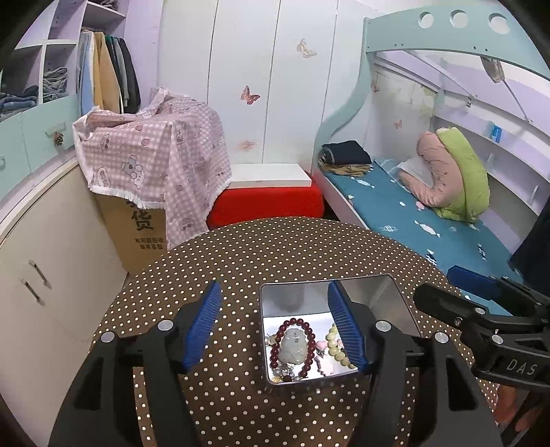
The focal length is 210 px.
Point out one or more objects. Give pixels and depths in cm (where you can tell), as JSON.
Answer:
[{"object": "round brown polka-dot table", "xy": [275, 248], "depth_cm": 33.4}, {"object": "red stool", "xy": [265, 203], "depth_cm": 129.1}, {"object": "wardrobe", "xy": [34, 224]}, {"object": "cream bead bracelet", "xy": [335, 344]}, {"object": "blue sheet", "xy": [430, 220], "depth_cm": 102.0}, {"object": "pale jade pendant", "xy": [292, 346], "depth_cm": 20.3}]

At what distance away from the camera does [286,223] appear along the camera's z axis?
390 mm

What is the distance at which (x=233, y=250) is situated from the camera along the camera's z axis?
0.324m

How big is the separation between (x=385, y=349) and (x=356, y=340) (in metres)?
0.015

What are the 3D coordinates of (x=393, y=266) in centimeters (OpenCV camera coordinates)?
(19.7, 6.0, 31.6)

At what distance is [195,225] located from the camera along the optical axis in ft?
2.674

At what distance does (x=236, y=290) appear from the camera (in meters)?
0.265

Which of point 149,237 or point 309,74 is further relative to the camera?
point 309,74

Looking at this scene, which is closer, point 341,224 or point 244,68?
point 341,224

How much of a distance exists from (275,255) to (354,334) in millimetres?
247

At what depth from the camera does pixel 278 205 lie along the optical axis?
1322mm

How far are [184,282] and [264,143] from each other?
1364mm

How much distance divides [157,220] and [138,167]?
26.2cm

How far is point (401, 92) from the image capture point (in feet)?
4.116

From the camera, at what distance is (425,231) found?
924mm

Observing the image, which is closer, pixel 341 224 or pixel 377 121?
pixel 341 224

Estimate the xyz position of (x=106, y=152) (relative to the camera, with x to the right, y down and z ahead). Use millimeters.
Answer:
(-645, -296, 576)

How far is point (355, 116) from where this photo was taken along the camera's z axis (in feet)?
4.521
